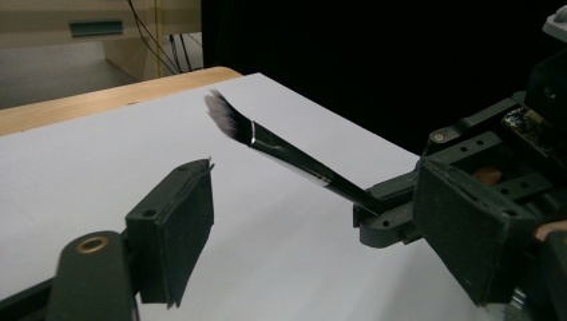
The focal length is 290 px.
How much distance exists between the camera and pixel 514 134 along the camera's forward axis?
0.503ft

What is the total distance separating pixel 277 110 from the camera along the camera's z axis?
0.493 meters

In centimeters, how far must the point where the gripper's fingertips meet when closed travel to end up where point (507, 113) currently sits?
13.4

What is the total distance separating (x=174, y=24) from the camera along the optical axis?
5.088 feet

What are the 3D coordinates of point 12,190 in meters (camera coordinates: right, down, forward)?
(-0.252, 0.028, 0.268)

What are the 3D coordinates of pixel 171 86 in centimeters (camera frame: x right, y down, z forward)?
(-20.4, -13.6, 52.7)

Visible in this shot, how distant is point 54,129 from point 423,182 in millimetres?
409

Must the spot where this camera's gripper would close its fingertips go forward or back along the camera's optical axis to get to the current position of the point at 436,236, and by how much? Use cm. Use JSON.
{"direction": "back", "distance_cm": 2.3}

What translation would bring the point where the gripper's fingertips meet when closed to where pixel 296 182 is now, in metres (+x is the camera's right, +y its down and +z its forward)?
(0.005, 0.019, 0.242)

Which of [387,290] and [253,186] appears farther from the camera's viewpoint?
[253,186]

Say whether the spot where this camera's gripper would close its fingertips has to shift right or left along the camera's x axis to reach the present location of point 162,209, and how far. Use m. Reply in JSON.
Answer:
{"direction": "left", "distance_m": 0.038}

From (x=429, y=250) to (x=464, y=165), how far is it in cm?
18.7

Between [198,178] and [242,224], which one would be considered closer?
[198,178]

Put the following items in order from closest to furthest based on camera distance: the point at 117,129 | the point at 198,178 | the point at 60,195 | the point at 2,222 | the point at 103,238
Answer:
1. the point at 103,238
2. the point at 198,178
3. the point at 2,222
4. the point at 60,195
5. the point at 117,129

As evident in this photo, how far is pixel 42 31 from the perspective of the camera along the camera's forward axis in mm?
1130

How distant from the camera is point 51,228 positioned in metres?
0.247

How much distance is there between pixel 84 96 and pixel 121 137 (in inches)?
6.14

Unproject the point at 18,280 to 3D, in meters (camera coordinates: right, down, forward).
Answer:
(-0.193, 0.087, 0.210)

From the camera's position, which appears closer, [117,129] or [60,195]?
[60,195]

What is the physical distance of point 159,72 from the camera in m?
1.620

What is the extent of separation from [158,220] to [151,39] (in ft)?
5.553

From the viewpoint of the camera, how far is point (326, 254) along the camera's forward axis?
281 millimetres

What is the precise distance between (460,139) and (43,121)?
0.476 metres

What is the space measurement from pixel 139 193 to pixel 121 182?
0.086ft

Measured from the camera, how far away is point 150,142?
1.187 feet

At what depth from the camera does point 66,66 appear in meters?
1.697

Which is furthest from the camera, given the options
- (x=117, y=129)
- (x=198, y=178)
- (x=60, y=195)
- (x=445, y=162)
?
(x=117, y=129)
